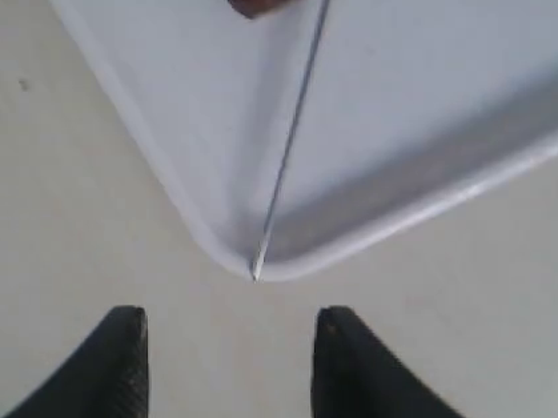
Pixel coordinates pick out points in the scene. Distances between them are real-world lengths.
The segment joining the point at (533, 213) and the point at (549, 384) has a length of 6 cm.
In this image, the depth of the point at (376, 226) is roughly 23 cm.
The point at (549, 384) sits 24 cm from the camera.
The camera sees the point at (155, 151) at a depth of 24 cm.
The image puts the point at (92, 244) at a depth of 25 cm.
